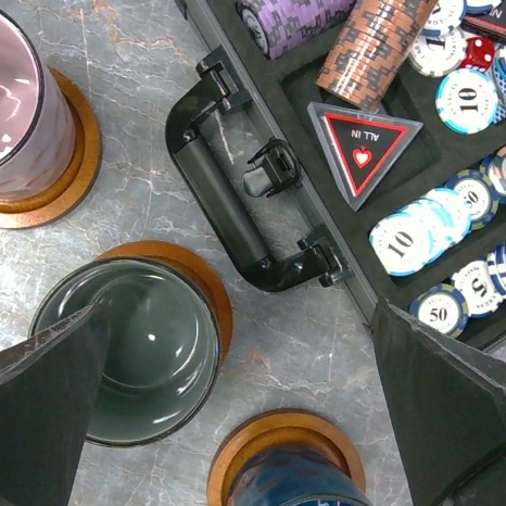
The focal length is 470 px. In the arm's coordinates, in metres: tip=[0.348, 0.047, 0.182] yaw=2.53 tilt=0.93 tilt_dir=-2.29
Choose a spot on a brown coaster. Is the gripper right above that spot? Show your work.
Brown coaster: at (286, 426)
Where the gripper would land: (217, 302)
Offset right in the picture ~ 0.053 m
Offset up in the picture ~ -0.088 m
Picture right, in the arm's axes = (cos(yaw), sin(yaw)) = (cos(2.53), sin(2.53)) = (-0.819, 0.574)
Picture up, in the arm's axes = (-sin(yaw), cos(yaw)) = (-0.574, -0.819)
Move = offset right * picture right + offset up * picture up = 0.053 * (-0.819, 0.574) + (-0.088) * (-0.574, -0.819) = (0.007, 0.102) m
Target = tip + move = (0.348, 0.047) + (0.007, 0.102) = (0.355, 0.149) m
Length of the move = sqrt(0.007**2 + 0.102**2) = 0.102 m
Lined up (within 0.02 m)? 0.102 >= 0.02, so no
